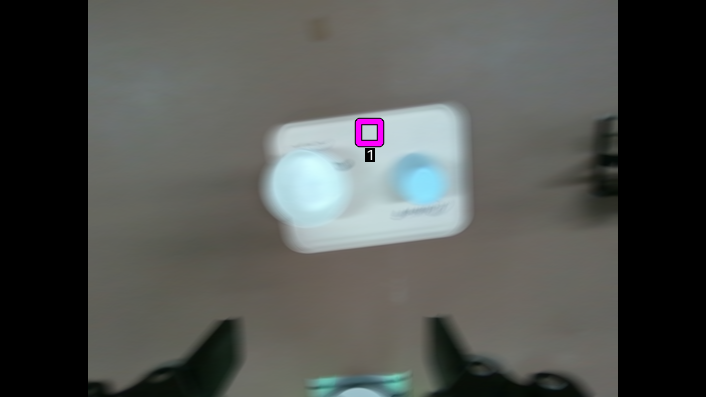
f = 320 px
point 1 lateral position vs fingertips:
1.3 inches to the right
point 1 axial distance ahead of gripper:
14.2 inches
